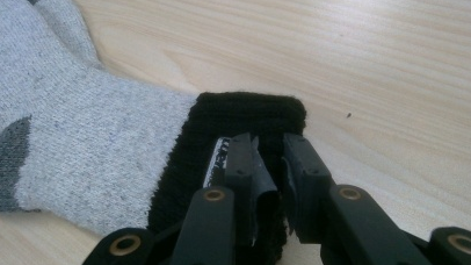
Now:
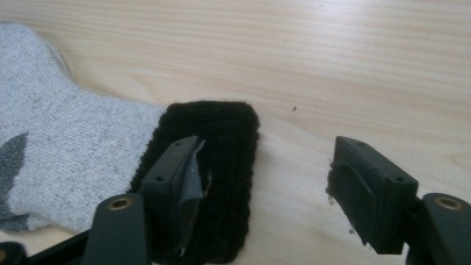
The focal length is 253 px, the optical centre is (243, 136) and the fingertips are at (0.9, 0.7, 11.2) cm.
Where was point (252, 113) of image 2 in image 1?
[303, 113]
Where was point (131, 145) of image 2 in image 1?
[156, 139]
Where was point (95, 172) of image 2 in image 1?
[115, 167]
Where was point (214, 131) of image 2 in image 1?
[259, 131]
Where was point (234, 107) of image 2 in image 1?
[284, 104]
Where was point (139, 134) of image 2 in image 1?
[165, 126]
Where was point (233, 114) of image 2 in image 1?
[283, 113]
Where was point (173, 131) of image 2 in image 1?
[207, 127]
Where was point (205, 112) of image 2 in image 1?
[248, 107]
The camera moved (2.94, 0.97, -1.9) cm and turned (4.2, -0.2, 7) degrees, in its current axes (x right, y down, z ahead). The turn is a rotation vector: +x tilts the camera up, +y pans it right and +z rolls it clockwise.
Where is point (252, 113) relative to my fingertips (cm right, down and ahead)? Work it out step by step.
In image 1: (303, 113)
Lens distortion: small
With the camera's turn undone = (303, 113) rotated by (-4.2, 0.2, -7) degrees = (302, 124)
Shift in x = 302 − 252 = 50 px
Pixels from centre = 302 − 243 = 59 px
Depth = (focal length × move right − pixels from centre × move ahead) / shift = (253 × 2.94 − 59 × (-1.9)) / 50 = (743.82 − (-112.1)) / 50 = 855.92 / 50 = 17.1 cm
Right of the camera = (x − centre x) × depth / focal length = (252 − 243) × 17.1 / 253 = 0.6 cm
Down from the camera = (y − centre y) × depth / focal length = (113 − 136) × 17.1 / 253 = -1.6 cm
Offset = (right, down, depth) − fingertips = (0.6, -1.6, 17.1) − (0.9, 0.7, 11.2) = (-0.3, -2.3, 5.9) cm
Between the fingers? no
